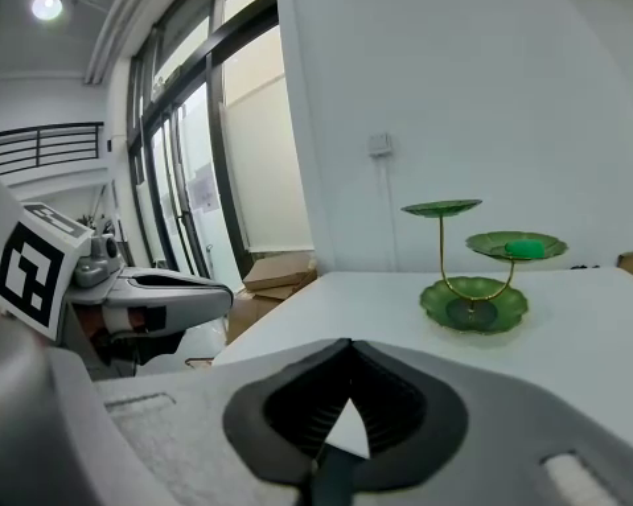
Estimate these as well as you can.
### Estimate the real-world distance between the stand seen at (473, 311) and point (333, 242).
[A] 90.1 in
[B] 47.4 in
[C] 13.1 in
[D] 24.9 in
D

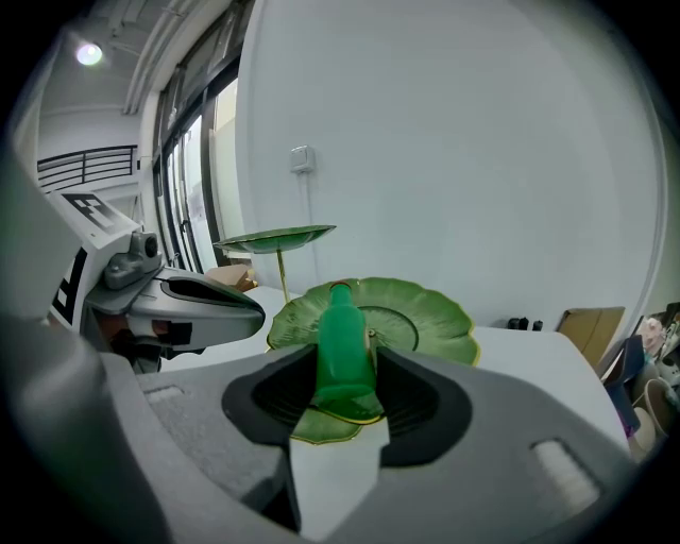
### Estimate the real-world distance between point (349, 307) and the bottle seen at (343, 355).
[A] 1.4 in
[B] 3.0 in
A

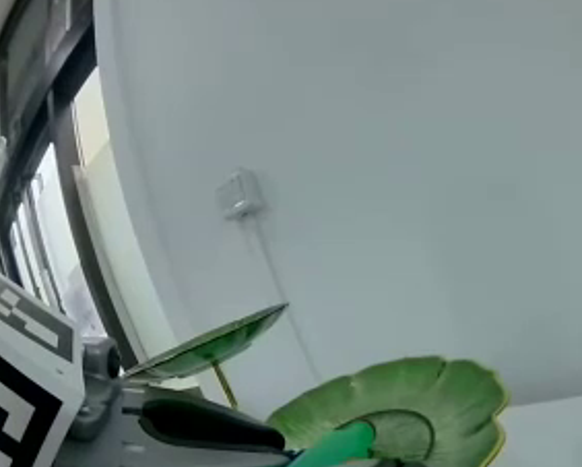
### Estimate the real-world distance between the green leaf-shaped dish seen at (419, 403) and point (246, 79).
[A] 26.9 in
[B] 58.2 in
A

